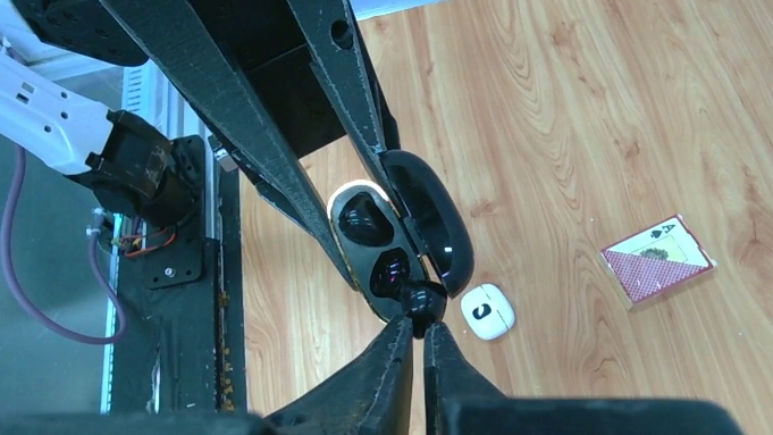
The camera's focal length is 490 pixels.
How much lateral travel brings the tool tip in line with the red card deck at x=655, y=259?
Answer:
right by 22.3 centimetres
